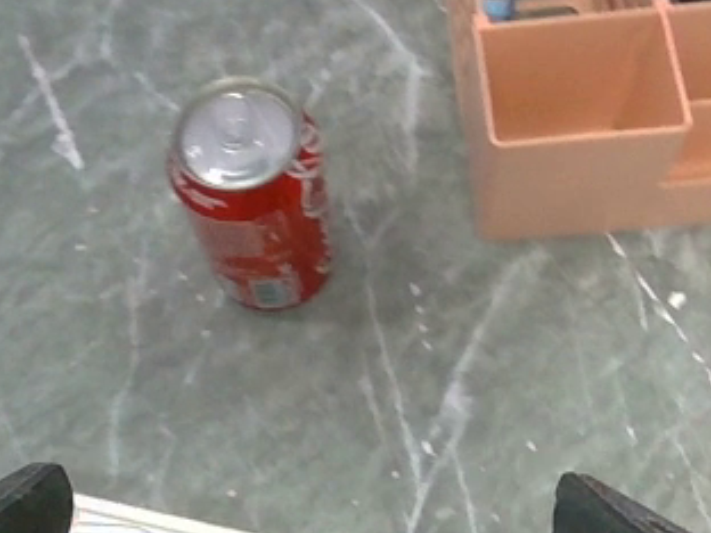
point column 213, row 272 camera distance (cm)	43.7
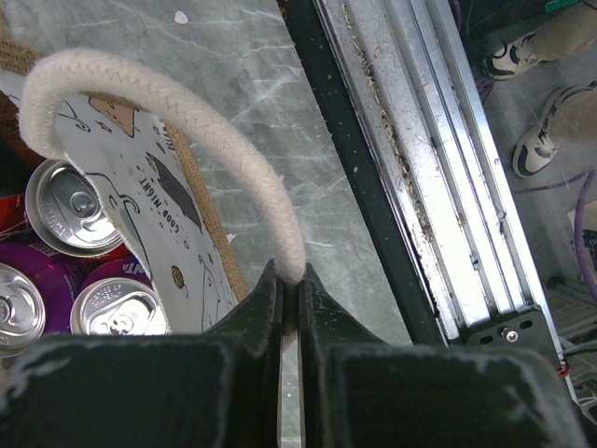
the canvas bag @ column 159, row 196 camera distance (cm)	19.1
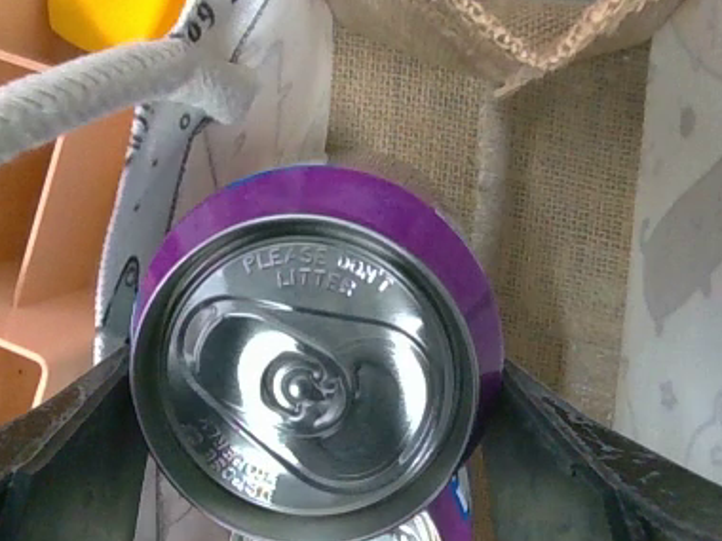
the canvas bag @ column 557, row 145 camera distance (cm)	27.0
